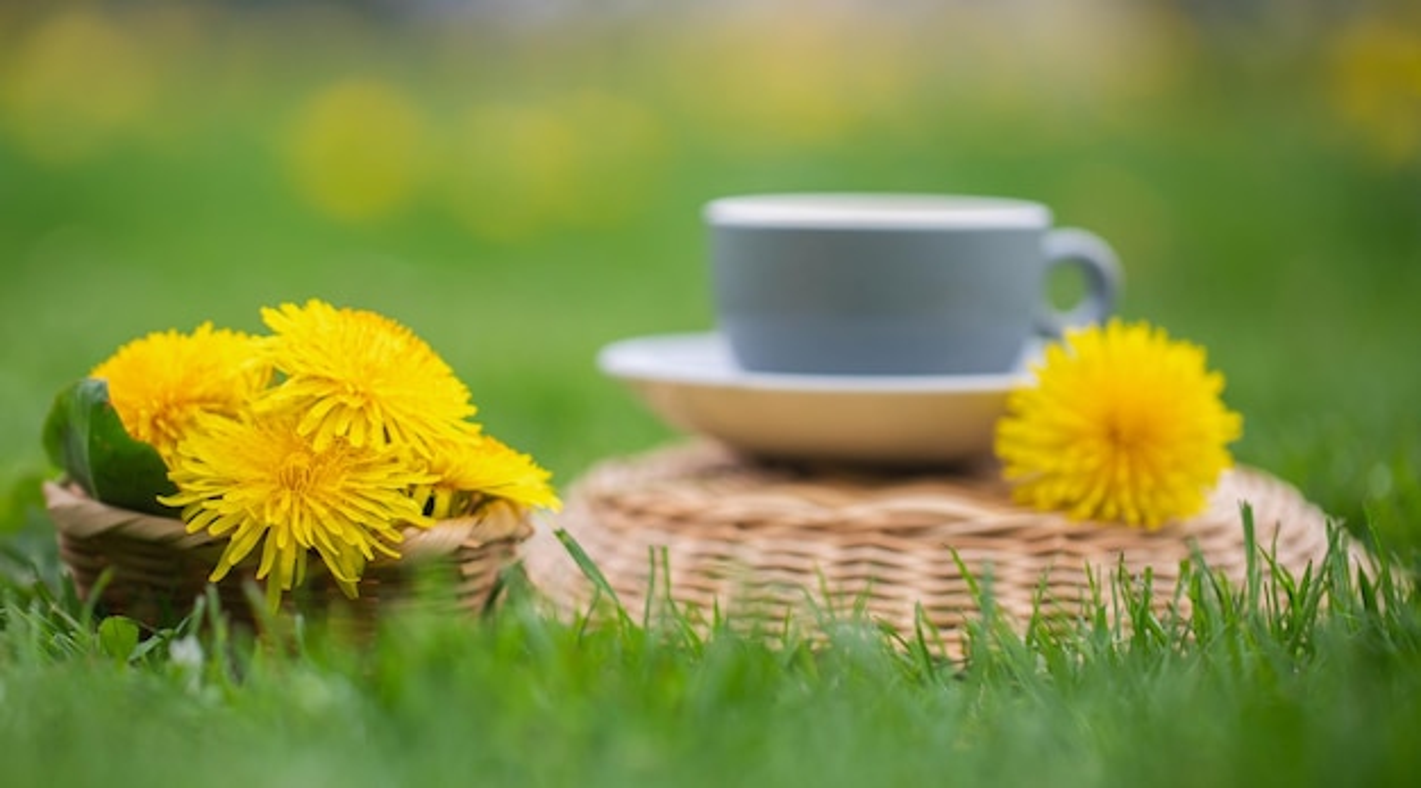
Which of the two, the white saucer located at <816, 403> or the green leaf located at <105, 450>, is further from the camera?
the white saucer
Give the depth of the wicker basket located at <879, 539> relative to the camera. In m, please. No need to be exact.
I'd say 0.54 m.
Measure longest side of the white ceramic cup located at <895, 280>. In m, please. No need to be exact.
It's about 0.10 m long.
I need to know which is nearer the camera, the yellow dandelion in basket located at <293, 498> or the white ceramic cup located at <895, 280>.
The yellow dandelion in basket.
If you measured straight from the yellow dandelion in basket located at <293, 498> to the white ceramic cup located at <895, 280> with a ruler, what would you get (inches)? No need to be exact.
About 7 in.
